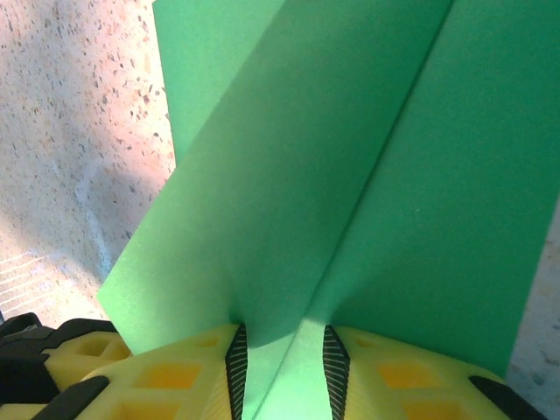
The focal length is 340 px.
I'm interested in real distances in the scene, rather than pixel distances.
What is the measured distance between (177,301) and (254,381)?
0.04 metres

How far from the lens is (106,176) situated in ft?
0.49

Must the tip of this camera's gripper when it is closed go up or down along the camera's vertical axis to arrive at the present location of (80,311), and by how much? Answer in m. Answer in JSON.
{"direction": "down", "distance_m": 0.037}

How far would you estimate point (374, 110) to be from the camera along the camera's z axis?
0.06 metres

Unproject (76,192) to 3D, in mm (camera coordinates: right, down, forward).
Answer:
(-107, -11, 177)

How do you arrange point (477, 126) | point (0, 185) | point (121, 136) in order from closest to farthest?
point (477, 126) < point (121, 136) < point (0, 185)

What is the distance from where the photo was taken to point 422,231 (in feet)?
0.22

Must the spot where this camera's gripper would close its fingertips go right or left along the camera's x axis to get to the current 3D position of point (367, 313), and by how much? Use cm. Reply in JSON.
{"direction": "right", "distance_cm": 1.9}

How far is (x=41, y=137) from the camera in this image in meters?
0.18

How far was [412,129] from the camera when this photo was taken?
0.201ft

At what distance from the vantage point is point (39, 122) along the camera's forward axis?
179 millimetres

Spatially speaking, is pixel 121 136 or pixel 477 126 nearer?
pixel 477 126

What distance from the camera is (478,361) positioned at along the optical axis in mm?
68

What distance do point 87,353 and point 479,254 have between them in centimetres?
13.4

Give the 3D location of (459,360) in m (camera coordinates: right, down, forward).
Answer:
(0.035, 0.029, 0.066)

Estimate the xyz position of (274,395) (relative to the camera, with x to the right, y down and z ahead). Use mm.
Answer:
(-2, 61, 115)

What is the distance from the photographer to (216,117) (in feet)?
0.27

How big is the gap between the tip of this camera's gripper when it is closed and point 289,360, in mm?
14

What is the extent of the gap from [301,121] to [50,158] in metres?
0.17

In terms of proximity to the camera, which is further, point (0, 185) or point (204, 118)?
point (0, 185)

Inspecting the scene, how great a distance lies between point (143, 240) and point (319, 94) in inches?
2.51

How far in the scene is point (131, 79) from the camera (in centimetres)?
11.4

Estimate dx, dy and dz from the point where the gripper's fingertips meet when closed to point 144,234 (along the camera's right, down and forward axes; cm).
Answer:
(-4.0, -2.9, 0.4)

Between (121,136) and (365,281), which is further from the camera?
(121,136)

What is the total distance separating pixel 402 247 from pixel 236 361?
45 mm

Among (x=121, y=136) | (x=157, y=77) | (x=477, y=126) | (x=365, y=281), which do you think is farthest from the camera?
(x=121, y=136)

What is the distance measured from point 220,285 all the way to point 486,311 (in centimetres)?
6.4
